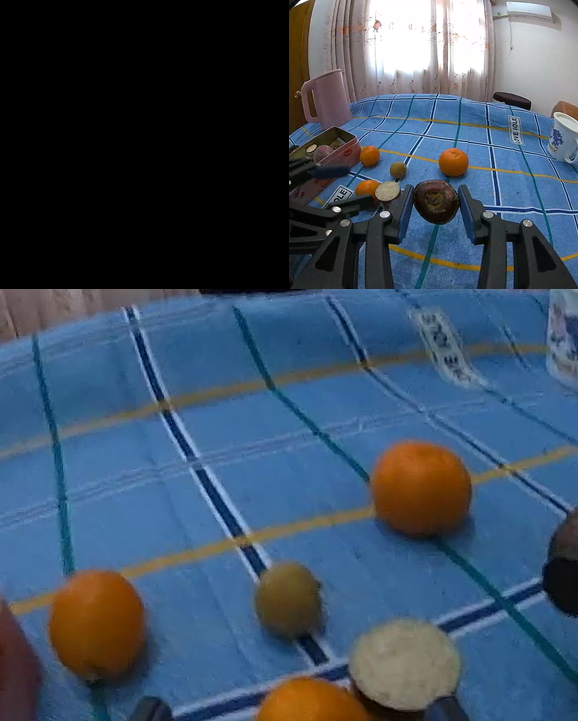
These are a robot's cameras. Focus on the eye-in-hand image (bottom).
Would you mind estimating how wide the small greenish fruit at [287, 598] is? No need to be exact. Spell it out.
Twenty-four millimetres
